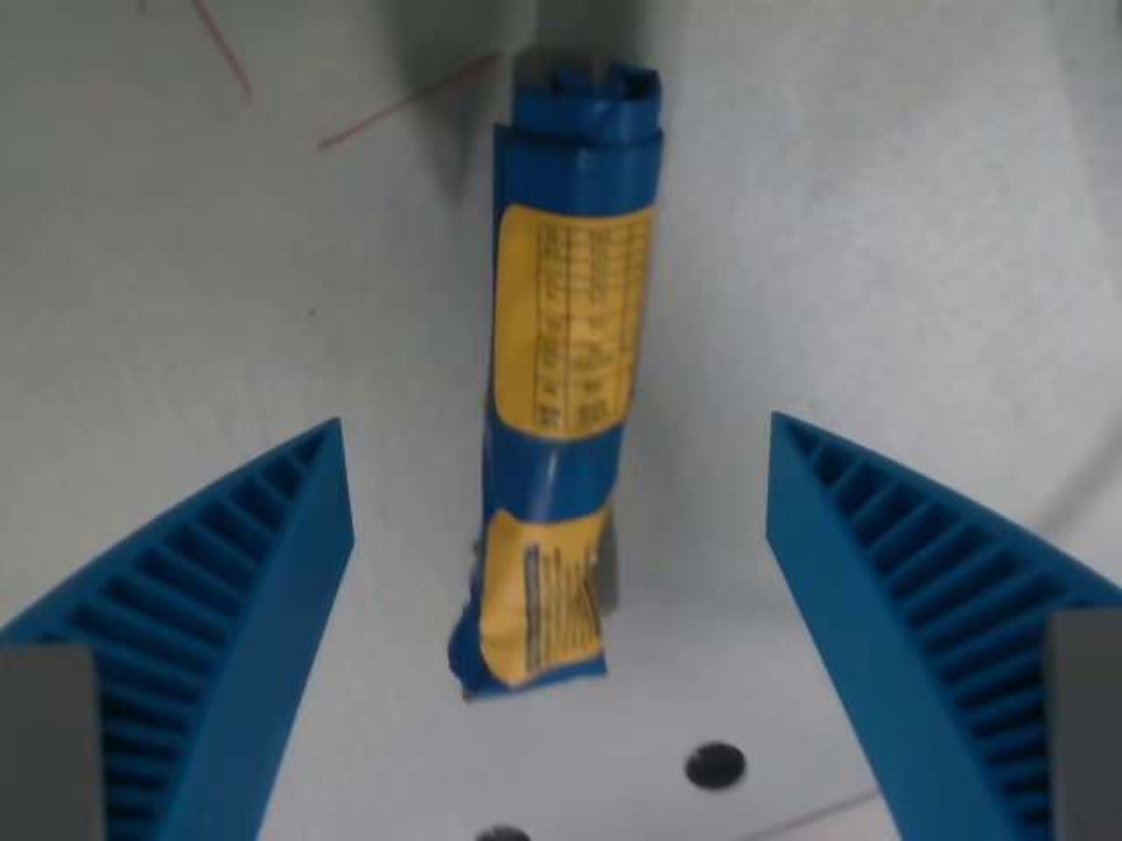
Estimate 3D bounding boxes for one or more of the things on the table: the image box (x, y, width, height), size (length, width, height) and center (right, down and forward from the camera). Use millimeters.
- blue and yellow wrapper: [449, 63, 214, 631]; [147, 37, 38]; [-3, -4, 245] mm

